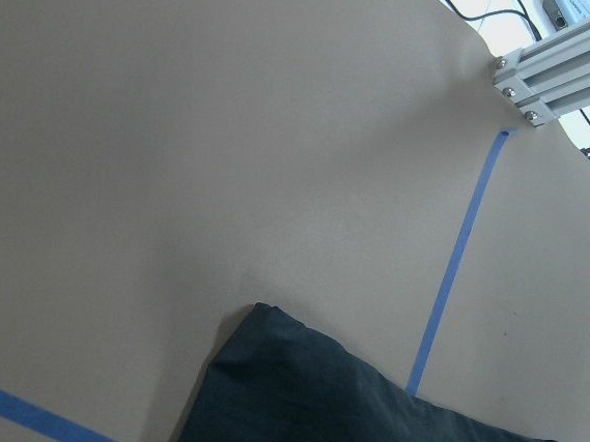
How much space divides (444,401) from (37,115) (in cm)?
32.0

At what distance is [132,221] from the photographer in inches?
10.36

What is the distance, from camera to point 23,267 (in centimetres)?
23.5

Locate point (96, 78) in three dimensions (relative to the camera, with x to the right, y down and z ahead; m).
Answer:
(-0.109, -0.079, 0.266)

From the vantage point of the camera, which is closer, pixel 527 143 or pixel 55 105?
pixel 55 105

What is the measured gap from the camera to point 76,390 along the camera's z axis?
238 millimetres

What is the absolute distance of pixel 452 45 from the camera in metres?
0.411

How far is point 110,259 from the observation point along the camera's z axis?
25.5cm

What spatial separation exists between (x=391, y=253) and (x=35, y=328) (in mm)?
226

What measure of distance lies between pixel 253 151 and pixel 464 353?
218 mm

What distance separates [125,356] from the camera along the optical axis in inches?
9.82

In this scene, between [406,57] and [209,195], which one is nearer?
[209,195]

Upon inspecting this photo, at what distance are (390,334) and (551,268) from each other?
0.196 meters

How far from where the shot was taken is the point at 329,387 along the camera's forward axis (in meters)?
0.303

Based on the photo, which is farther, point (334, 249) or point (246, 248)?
point (334, 249)

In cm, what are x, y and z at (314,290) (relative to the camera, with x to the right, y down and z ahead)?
(1.3, 4.5, 30.9)

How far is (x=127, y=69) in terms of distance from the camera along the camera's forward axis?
0.900 ft

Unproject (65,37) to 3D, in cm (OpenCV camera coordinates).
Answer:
(-12.4, -9.9, 26.1)

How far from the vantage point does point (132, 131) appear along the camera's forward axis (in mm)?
270

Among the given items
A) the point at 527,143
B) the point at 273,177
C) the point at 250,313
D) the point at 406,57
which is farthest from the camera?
the point at 527,143

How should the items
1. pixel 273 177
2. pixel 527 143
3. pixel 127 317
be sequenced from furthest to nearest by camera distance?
pixel 527 143 > pixel 273 177 > pixel 127 317

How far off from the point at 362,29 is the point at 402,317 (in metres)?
0.215

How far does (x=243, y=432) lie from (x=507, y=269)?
257 mm
